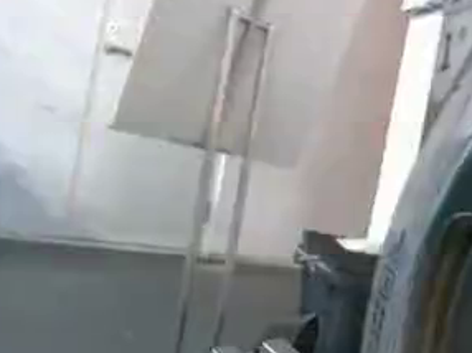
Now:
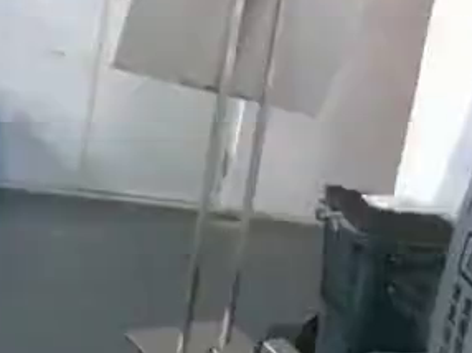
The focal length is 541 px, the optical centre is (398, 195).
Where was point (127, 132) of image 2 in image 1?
[113, 182]
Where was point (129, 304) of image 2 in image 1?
[117, 346]
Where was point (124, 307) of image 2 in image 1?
[113, 349]
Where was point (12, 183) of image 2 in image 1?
[1, 233]
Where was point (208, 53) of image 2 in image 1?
[197, 114]
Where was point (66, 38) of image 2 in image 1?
[57, 94]
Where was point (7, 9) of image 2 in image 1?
[1, 67]
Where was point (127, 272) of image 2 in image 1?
[115, 317]
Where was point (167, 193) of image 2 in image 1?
[151, 240]
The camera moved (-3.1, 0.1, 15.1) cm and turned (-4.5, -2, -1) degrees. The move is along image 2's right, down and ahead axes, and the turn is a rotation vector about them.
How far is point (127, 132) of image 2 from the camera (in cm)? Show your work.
Match in image 1: (113, 182)
Lens distortion: small
Corrected for the turn = (113, 182) rotated by (4.5, 2, 1) degrees = (136, 135)
Shift in x = 136 - 127 = 9 px, too small to triangulate
Depth by eye ~ 284.1 cm
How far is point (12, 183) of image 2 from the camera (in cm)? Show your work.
Match in image 1: (1, 233)
Lens distortion: too large to triangulate
Depth by eye ~ 263.8 cm
